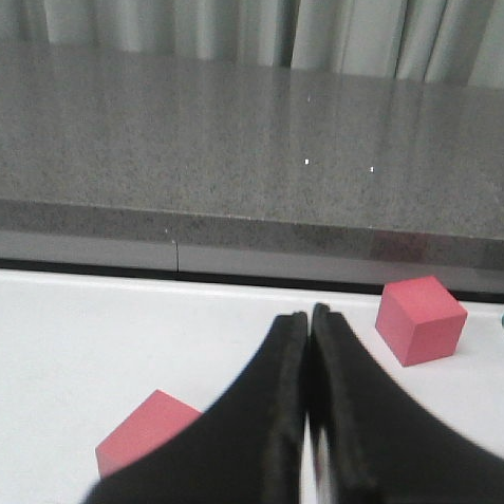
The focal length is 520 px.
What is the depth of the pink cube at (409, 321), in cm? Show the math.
Actual size: about 9.3 cm
Edges: (377, 329), (465, 309)
Apparent size = sqrt((465 - 377)^2 + (329 - 309)^2) = 90 px
Distance from the camera = focal length * actual size / apparent size = 520 * 9.3 / 90 = 53.7 cm
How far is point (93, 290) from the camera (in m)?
0.57
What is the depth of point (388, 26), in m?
1.06
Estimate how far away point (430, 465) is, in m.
0.06
